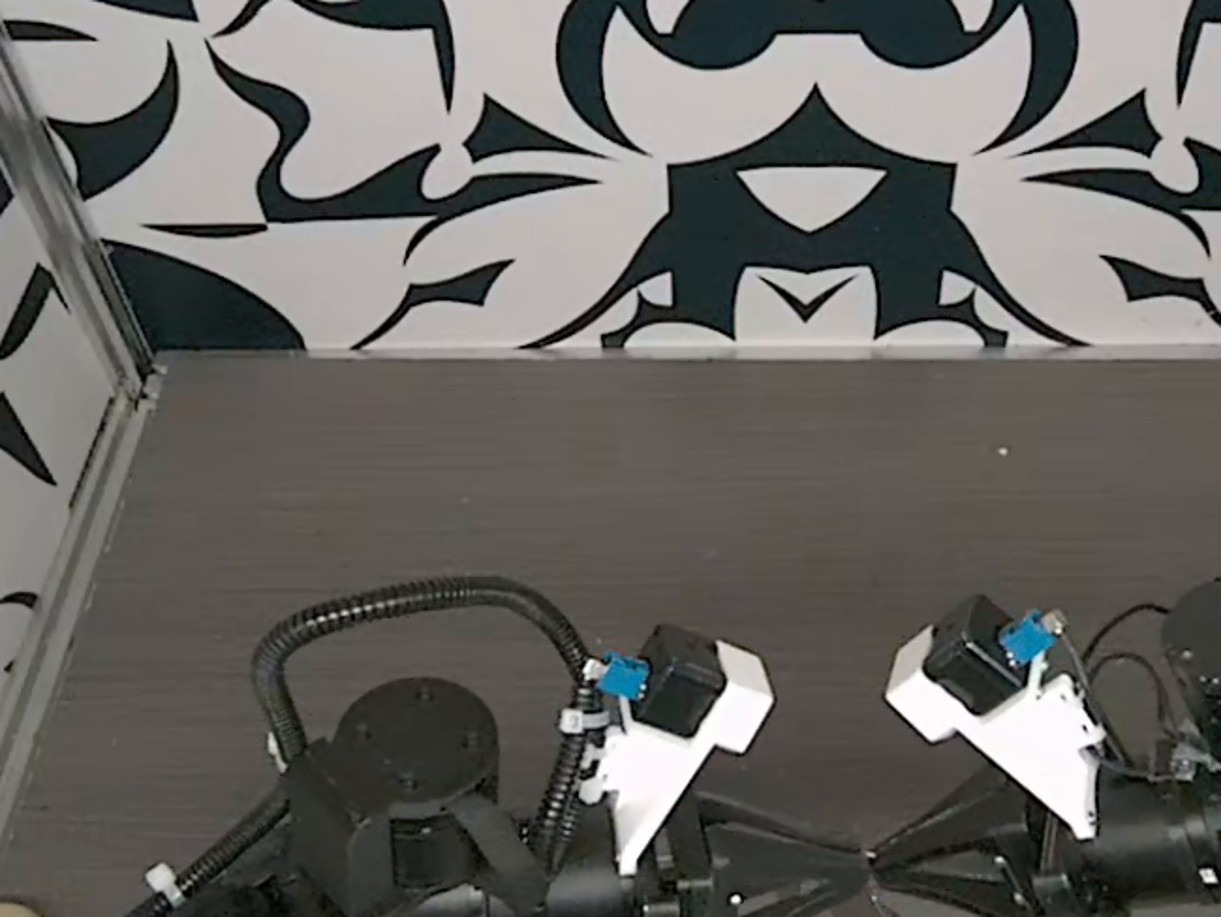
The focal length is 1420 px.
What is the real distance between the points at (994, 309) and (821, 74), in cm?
28.6
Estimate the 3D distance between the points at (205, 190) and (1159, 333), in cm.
81.7
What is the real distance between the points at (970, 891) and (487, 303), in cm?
80.0
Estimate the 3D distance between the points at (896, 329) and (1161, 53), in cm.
31.9
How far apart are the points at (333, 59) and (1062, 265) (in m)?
0.612
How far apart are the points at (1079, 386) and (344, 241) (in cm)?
64.0
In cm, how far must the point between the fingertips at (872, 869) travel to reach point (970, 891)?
4.3
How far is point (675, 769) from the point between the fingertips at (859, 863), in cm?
11.1
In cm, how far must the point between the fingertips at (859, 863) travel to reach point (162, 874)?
27.5
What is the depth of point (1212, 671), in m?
0.464
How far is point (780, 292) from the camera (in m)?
1.235
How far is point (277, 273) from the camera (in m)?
1.210
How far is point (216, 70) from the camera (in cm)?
106.6
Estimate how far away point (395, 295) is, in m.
1.227
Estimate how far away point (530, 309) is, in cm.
123.3
